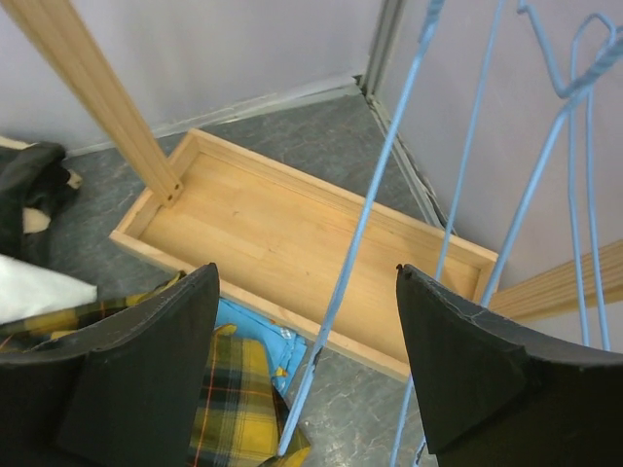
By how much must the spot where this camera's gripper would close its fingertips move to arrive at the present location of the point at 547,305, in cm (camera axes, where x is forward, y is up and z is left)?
(21.4, -5.1, -23.0)

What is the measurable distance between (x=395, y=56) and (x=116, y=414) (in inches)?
30.43

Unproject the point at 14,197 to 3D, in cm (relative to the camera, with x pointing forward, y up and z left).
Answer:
(50.1, 4.9, 39.7)

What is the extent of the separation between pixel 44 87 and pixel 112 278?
1.002 ft

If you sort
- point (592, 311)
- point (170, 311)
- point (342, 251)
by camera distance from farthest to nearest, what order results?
point (342, 251)
point (592, 311)
point (170, 311)

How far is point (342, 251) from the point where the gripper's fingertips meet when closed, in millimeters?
492

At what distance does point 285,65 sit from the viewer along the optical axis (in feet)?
2.31

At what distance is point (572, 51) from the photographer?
0.38 metres

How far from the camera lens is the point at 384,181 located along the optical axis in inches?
27.94

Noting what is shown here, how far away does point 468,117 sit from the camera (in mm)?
579

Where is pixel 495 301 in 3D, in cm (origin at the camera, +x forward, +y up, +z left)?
(48.2, -8.5, -23.5)

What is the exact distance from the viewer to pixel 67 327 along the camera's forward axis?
1.611 ft

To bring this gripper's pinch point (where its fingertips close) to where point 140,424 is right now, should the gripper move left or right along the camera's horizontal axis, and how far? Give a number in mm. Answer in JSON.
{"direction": "left", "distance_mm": 35}

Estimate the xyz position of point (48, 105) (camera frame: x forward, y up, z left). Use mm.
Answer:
(591, 203, 414)

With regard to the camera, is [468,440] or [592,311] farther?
[592,311]

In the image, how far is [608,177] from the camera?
0.39 metres

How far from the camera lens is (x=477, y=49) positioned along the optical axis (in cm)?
51.8

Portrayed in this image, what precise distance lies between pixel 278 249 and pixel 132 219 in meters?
0.23

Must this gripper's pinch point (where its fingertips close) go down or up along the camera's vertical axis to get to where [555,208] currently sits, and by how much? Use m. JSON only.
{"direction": "up", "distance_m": 0.050}

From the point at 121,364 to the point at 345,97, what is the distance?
787mm

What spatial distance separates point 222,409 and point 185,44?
53.2 centimetres

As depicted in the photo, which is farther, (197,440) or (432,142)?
(432,142)

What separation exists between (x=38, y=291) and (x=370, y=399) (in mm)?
472

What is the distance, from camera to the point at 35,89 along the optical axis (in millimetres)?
563

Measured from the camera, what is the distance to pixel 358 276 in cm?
62.2

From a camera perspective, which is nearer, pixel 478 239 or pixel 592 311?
pixel 592 311

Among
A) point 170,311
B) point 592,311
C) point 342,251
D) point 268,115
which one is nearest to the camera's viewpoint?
point 170,311
